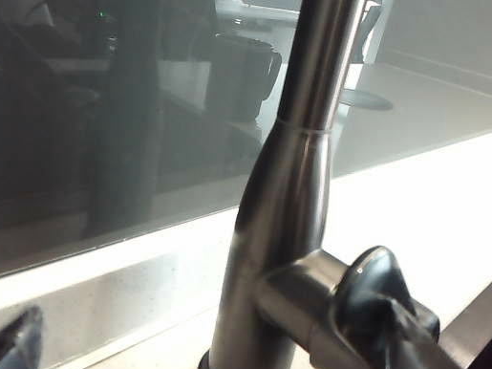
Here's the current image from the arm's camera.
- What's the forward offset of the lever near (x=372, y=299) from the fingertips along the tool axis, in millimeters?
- Still 9 mm.
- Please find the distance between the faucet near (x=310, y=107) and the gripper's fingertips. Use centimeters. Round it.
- The gap is 10 cm.
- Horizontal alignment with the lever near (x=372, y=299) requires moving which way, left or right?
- From what I can see, right.
